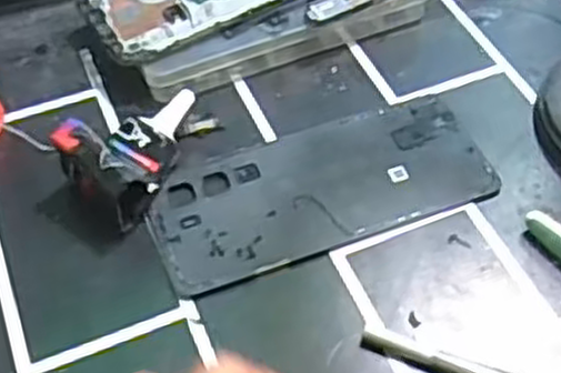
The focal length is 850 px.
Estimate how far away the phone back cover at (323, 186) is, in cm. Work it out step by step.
Endpoints: (156, 244), (472, 137)
Physical span ~ 16.3 cm
Apparent span = sqrt((472 - 156)**2 + (244 - 137)**2) = 334 px
Depth = focal length * physical span / apparent span = 850 * 16.3 / 334 = 41.5 cm
